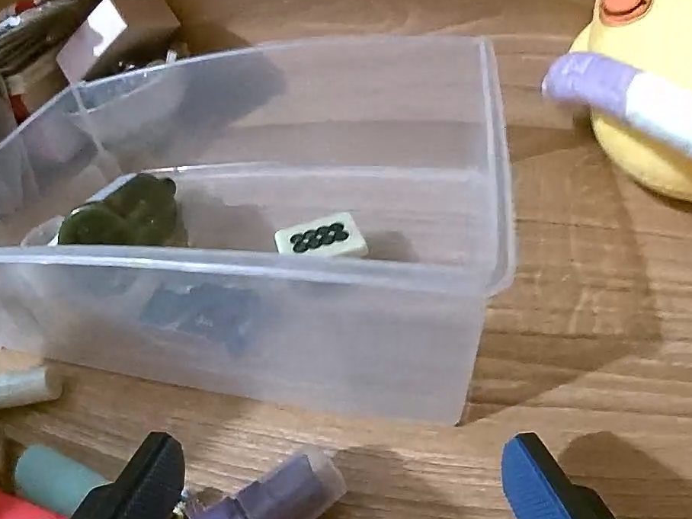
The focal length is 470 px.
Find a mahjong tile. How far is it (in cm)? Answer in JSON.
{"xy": [321, 234], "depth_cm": 19.1}
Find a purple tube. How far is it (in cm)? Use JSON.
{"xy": [273, 502], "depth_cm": 12.2}
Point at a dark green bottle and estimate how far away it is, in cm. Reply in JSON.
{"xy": [124, 211], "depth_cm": 18.0}
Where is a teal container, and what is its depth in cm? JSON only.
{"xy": [53, 480], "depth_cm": 14.1}
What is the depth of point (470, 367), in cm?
12.2
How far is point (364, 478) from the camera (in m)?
0.14
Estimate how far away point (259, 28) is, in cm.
31.1
